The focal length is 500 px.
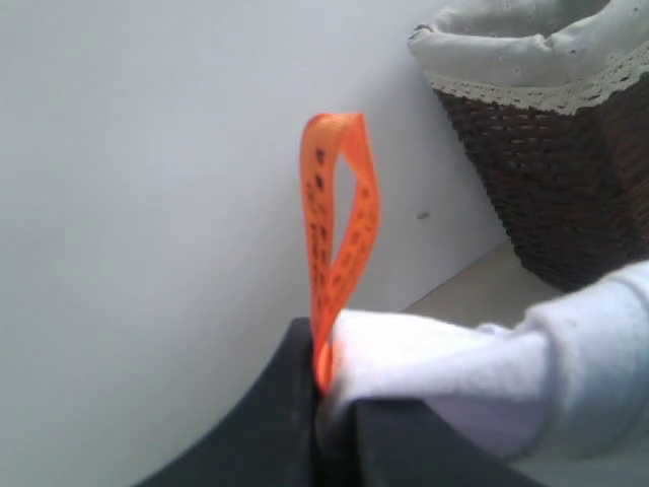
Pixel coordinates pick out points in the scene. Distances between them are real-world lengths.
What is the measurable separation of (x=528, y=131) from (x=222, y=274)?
14.49 inches

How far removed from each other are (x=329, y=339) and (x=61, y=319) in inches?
21.13

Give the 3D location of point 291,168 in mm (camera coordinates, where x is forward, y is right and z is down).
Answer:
(576, -36, -60)

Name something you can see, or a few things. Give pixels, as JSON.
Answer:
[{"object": "orange tag", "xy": [340, 224]}]

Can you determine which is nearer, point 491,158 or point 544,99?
point 544,99

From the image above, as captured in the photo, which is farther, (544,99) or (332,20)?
(332,20)

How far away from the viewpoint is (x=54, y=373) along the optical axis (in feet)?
1.871

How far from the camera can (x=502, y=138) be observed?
19.14 inches

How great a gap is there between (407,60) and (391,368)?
549 millimetres

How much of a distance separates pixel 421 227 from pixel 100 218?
0.413 meters

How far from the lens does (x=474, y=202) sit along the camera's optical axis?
71.4cm

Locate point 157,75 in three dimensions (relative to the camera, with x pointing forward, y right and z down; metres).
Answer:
(0.497, -0.163, -0.144)

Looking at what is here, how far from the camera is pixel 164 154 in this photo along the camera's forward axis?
526 millimetres

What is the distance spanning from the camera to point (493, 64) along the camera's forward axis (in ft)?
1.348

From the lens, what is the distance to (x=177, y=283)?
0.583 meters

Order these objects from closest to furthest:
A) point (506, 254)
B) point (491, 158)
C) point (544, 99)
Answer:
1. point (544, 99)
2. point (491, 158)
3. point (506, 254)

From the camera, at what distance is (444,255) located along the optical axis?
739 millimetres

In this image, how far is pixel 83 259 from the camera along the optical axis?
0.536 metres
